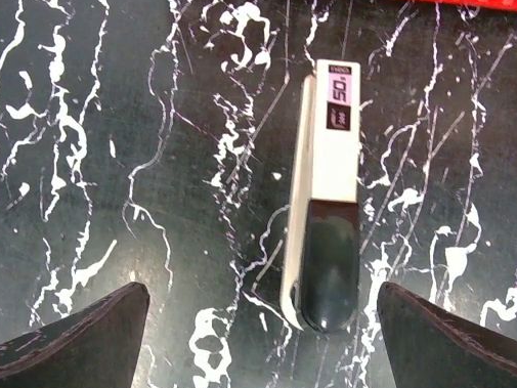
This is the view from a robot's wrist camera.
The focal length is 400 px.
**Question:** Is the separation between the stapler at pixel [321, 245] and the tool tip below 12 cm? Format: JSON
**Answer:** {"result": true}

